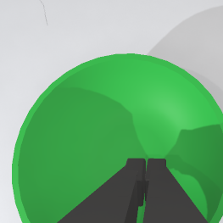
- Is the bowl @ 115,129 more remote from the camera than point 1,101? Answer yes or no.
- no
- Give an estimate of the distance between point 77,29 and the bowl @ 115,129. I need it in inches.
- 2.9 in
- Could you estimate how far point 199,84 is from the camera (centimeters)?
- 10.7 cm
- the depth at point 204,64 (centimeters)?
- 13.7 cm
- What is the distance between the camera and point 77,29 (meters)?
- 0.169 m
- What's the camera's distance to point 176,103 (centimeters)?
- 12.4 cm
